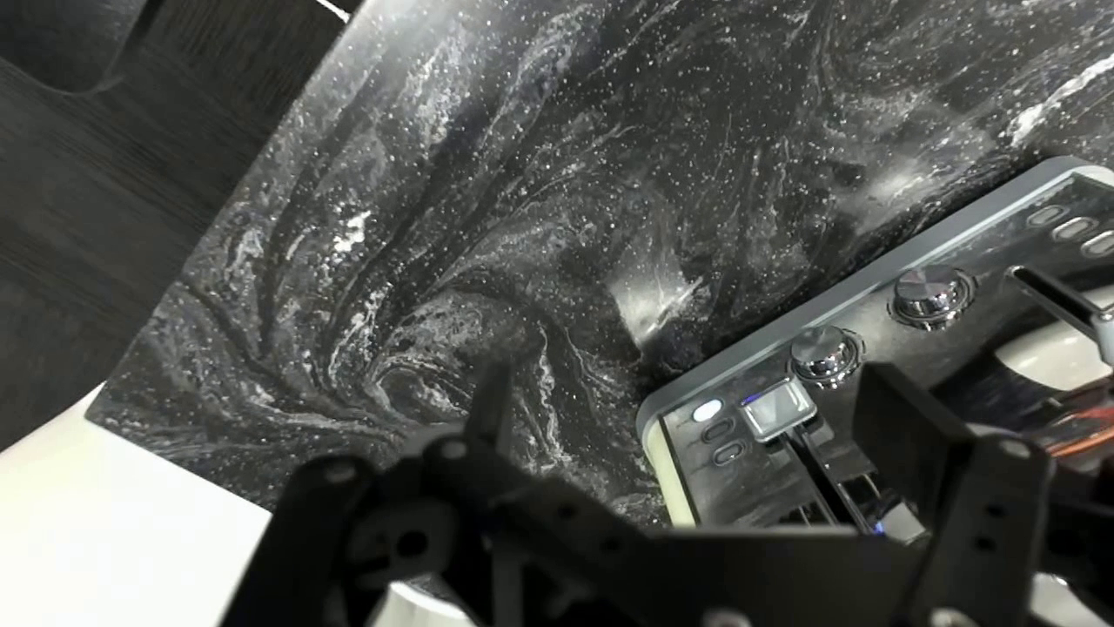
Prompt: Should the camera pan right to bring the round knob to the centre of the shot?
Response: Yes

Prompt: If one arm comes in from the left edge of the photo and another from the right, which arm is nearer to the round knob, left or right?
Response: Right

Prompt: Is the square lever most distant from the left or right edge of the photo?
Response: Left

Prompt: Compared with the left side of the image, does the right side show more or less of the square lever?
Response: More

